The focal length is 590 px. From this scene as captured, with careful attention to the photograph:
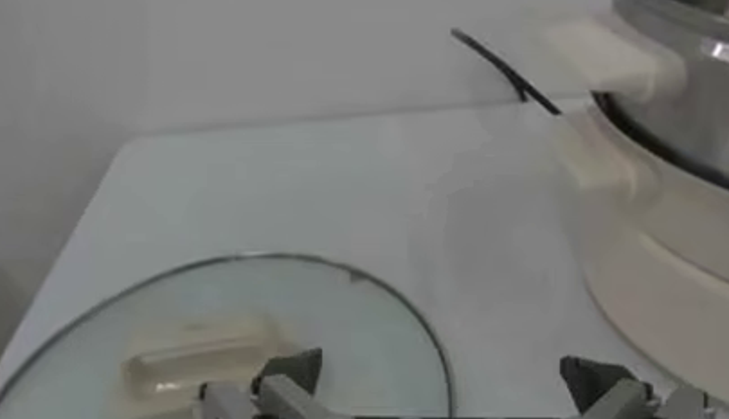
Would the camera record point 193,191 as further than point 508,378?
Yes

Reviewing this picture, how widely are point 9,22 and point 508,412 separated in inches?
23.17

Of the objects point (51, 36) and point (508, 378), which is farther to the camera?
point (51, 36)

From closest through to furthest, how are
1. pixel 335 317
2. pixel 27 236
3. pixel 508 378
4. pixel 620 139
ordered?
pixel 620 139
pixel 508 378
pixel 335 317
pixel 27 236

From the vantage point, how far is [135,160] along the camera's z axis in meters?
0.64

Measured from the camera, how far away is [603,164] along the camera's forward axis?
33.0 centimetres

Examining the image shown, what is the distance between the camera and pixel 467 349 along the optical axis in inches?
15.73

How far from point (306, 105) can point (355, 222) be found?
20.8cm

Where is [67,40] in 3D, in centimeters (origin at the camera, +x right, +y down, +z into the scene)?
(-29.7, -17.0, 62.1)

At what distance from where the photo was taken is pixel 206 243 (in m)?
0.52

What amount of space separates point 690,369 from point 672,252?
7.5 cm

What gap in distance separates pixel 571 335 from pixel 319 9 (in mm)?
417

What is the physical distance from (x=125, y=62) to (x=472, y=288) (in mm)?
436

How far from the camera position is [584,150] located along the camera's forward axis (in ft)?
1.14

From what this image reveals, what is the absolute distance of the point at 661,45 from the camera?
0.939 feet

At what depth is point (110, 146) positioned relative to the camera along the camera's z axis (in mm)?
685

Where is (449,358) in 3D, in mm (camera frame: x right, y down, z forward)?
(58, 101, 395)

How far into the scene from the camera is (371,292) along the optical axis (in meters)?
0.45

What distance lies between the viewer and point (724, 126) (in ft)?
0.88

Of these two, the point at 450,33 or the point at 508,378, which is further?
the point at 450,33

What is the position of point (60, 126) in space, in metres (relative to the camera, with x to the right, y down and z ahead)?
(-0.327, -0.089, 0.668)

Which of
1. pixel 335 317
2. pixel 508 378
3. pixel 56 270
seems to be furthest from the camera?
pixel 56 270

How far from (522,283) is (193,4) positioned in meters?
0.43
